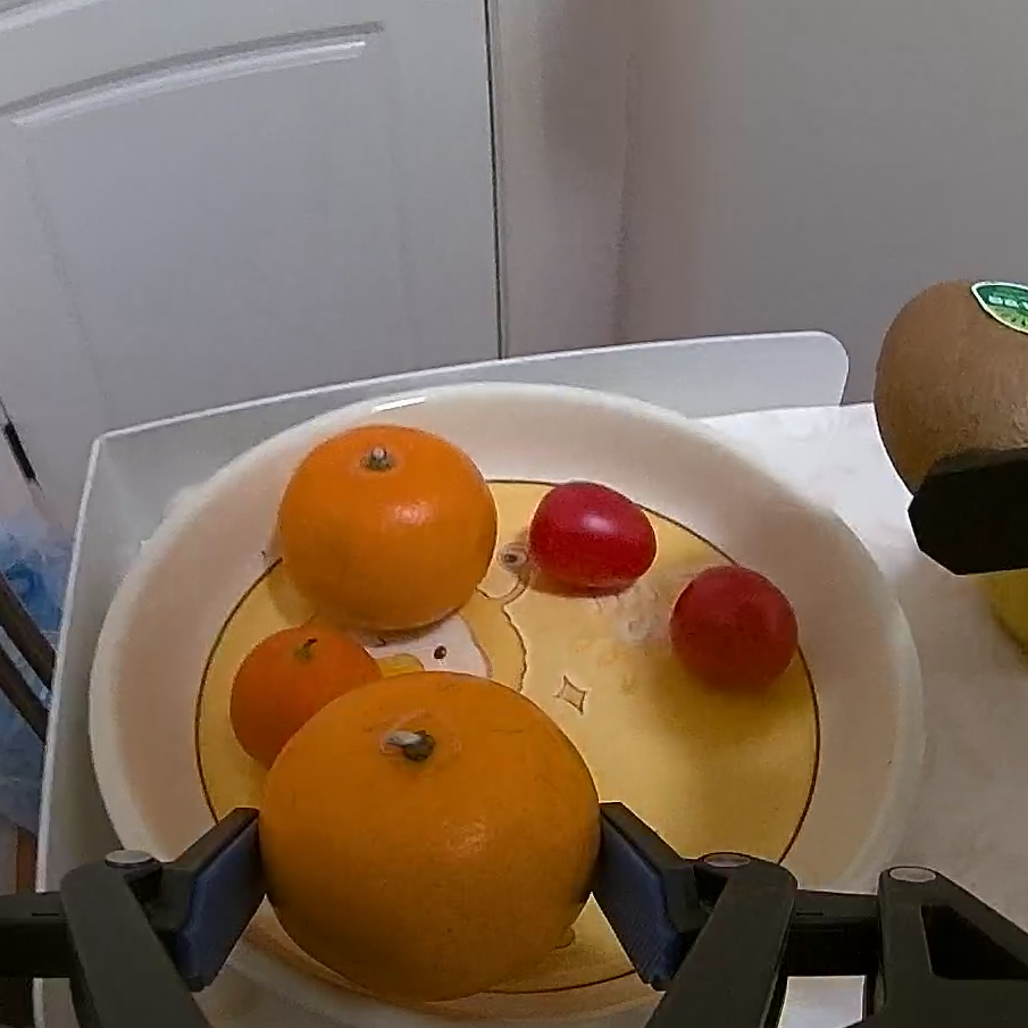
1. Would pushing the brown kiwi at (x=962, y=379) to the left, as seen from the camera, move it toward the small orange fruit at (x=387, y=518)?
[A] yes
[B] no
[A]
2. After rotating the image 360 degrees, is the brown kiwi on the right or left of the large orange at (x=432, y=816)?
[A] left
[B] right
[B]
3. Which would a lidar pulse from the camera bounce back from later: the small orange fruit at (x=387, y=518) or the brown kiwi?
[A] the brown kiwi
[B] the small orange fruit
[B]
